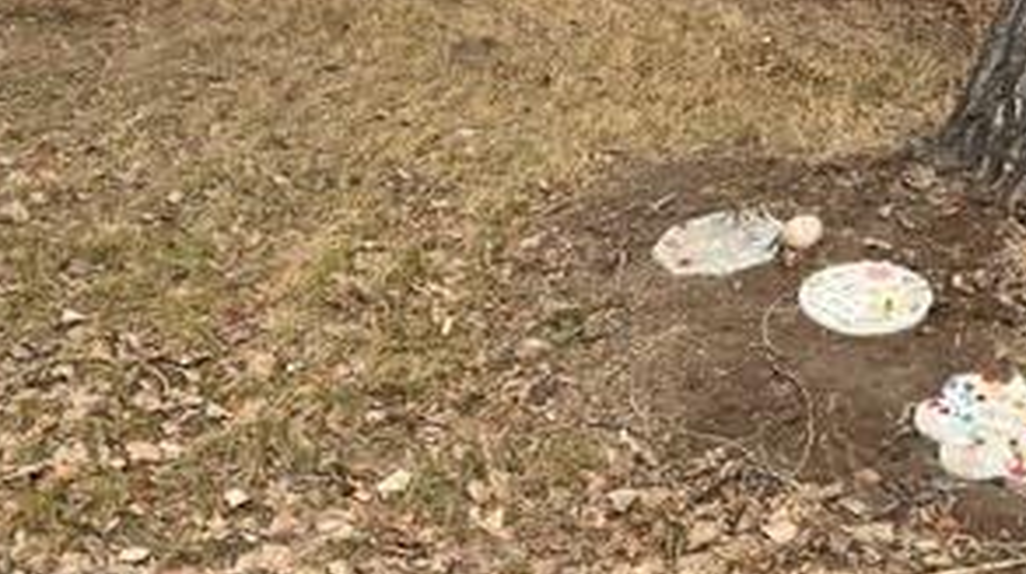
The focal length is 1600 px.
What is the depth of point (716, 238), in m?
4.250
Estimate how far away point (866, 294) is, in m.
3.838
